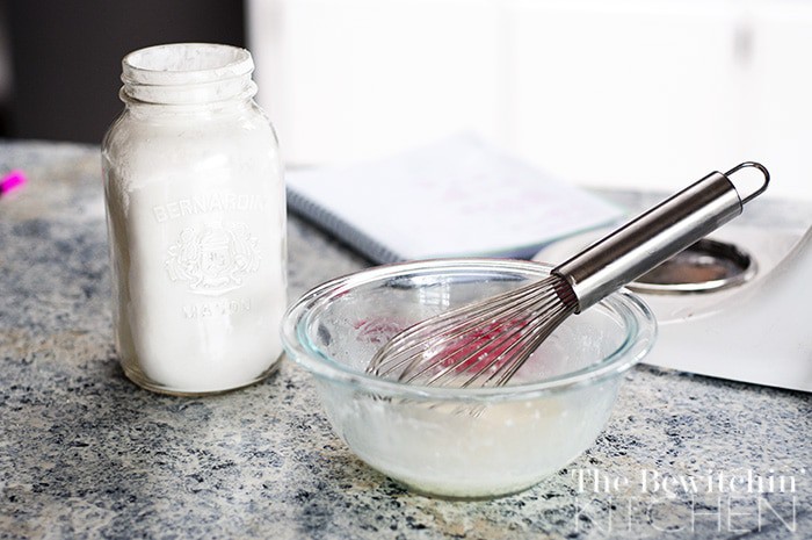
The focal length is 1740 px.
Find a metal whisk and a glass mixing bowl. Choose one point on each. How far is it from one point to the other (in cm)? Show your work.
Metal whisk: at (558, 294), depth ≈ 79.8 cm
Glass mixing bowl: at (463, 416), depth ≈ 74.9 cm
Offset in the image plane ≈ 6.9 cm
Depth offset = 79.8 - 74.9 = 4.9 cm
Total distance = √(offset in the image plane² + depth offset²) = √(6.9² + 4.9²) = 8.5 cm
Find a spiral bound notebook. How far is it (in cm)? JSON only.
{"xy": [443, 203], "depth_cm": 113.8}
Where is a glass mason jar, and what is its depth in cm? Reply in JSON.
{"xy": [193, 221], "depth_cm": 83.7}
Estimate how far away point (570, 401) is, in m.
0.753
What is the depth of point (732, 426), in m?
0.850
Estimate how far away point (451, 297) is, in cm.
86.6
